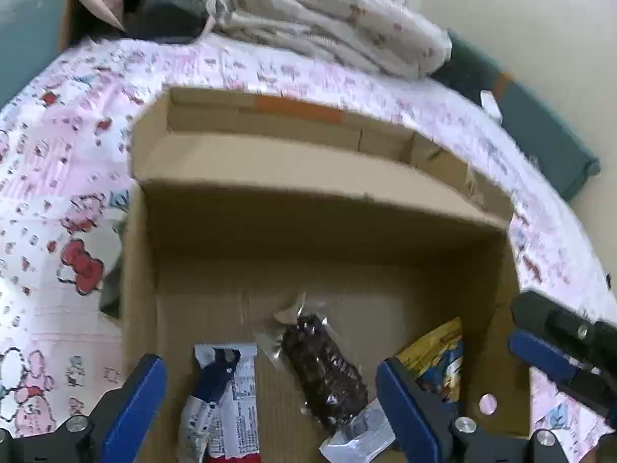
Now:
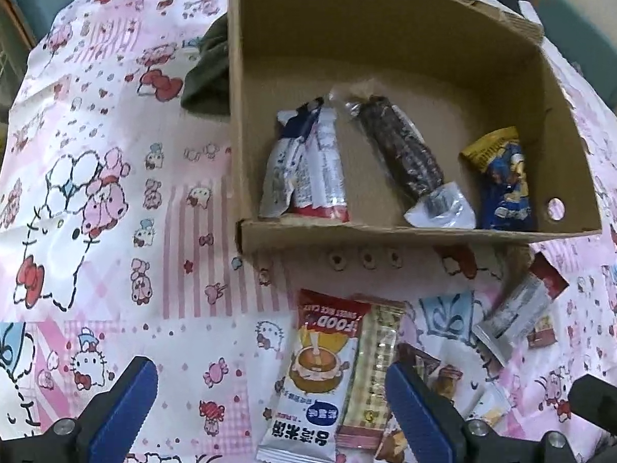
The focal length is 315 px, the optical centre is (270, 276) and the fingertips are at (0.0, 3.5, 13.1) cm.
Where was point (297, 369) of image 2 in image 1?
out of view
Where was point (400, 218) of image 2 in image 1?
[316, 451]
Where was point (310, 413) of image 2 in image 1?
out of view
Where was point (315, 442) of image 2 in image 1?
out of view
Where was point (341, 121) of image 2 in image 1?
[262, 355]
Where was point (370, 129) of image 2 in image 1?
[293, 360]
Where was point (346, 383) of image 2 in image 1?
out of view
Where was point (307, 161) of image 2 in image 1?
[221, 415]
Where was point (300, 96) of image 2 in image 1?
[221, 319]
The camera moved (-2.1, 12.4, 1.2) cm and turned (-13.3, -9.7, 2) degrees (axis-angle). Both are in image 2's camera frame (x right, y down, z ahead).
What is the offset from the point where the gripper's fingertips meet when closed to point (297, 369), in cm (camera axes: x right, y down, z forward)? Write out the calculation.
Same point in image 1: out of view, so can't triangulate
Estimated depth ≈ 17.3 cm
Right of the camera ≈ 1.6 cm
Down from the camera ≈ 5.3 cm
Offset = (right, down, depth) - fingertips = (1.6, 5.3, 17.3) - (0.0, 3.5, 13.1) = (1.6, 1.8, 4.2) cm
Between the fingers? no
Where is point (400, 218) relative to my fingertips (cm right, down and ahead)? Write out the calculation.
Same point in image 1: (316, 451)
Lens distortion: too large to triangulate
Estimated depth ≈ 21.8 cm
Right of the camera ≈ 9.8 cm
Down from the camera ≈ -4.3 cm
Offset = (right, down, depth) - fingertips = (9.8, -4.3, 21.8) - (0.0, 3.5, 13.1) = (9.8, -7.8, 8.7) cm
Between the fingers? no
